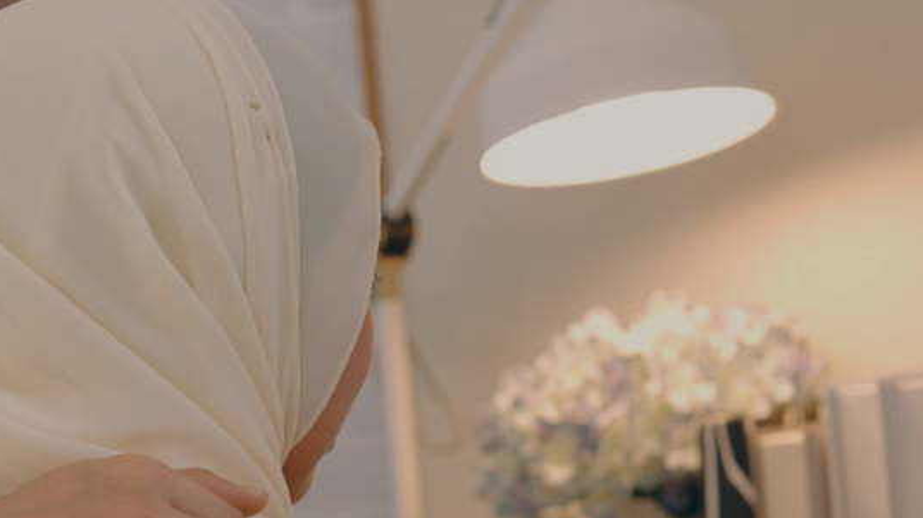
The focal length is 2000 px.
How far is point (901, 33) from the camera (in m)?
1.494
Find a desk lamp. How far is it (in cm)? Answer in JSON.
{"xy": [555, 126], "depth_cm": 142.5}
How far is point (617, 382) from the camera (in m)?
1.489
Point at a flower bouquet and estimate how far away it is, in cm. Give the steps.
Location: (632, 410)
Edge pixels: (481, 486), (801, 331)
Size in pixels = sqrt((801 - 481)**2 + (486 - 331)**2) = 356 px
Real size ~ 26.4 cm
Distance from the camera = focal length * real size / size in pixels = 2000 * 26.4 / 356 = 148.3 cm
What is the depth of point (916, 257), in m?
1.489
